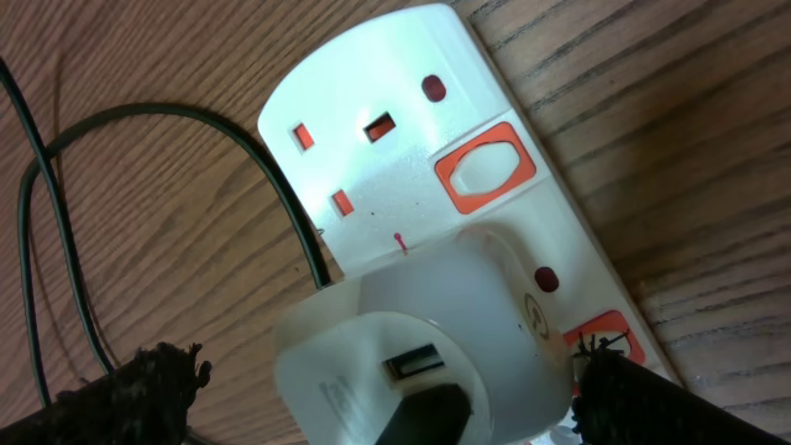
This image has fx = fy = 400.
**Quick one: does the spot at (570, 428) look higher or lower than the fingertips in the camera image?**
lower

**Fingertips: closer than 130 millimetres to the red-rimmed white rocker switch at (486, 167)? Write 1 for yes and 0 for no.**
1

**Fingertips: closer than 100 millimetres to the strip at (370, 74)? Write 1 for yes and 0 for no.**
1

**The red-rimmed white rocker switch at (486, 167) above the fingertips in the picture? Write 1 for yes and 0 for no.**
1

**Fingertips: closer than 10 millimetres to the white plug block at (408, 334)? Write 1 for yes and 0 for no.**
0

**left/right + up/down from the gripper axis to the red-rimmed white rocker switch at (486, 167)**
23 millimetres right; 42 millimetres up

